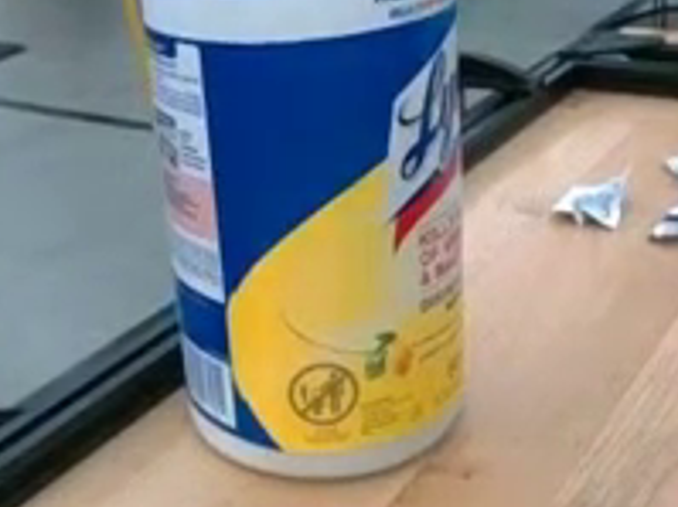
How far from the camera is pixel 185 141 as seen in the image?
0.341m

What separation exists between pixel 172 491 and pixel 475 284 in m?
0.193

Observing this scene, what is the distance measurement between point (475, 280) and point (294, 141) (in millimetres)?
220

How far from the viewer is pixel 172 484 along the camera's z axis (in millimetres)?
396

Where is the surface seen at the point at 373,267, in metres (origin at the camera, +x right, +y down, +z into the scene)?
(0.010, 0.004, 0.354)

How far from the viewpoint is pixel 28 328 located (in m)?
2.085

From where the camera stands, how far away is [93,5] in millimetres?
4449

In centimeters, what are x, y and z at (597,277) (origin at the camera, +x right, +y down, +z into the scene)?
(11.7, 1.0, 52.1)

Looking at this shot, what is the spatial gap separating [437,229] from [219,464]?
0.119 metres

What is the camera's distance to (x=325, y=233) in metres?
0.342

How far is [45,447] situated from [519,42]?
3.122m

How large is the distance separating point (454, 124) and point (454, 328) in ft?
0.249

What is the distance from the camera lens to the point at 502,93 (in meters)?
0.745

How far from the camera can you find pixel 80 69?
366.8 centimetres

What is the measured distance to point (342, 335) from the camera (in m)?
0.362

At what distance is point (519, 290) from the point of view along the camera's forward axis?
51.5 centimetres

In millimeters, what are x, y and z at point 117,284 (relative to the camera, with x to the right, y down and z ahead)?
(-455, 61, 2234)
